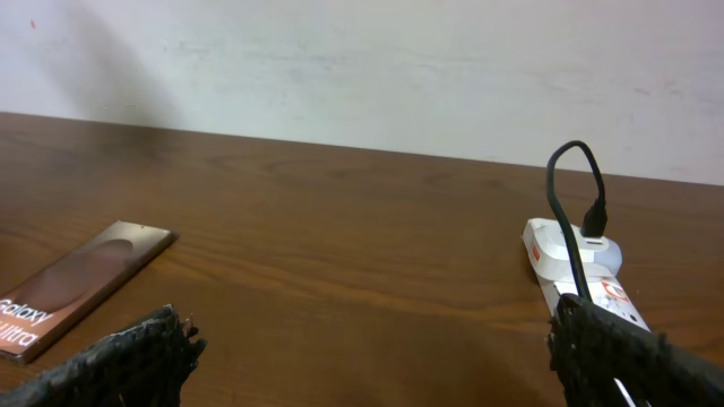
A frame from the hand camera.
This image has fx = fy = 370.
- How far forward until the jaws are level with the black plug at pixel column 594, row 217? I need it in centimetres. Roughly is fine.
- 22 centimeters
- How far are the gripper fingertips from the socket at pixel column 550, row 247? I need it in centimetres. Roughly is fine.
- 28 centimeters
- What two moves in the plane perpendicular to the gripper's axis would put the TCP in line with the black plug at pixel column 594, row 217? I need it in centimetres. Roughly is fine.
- Right by 21 centimeters, down by 8 centimeters
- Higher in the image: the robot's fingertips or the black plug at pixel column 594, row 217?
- The black plug at pixel column 594, row 217
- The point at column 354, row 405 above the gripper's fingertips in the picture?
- No
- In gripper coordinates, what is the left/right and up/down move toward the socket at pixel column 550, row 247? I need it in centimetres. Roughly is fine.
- Right by 17 centimeters, down by 10 centimeters
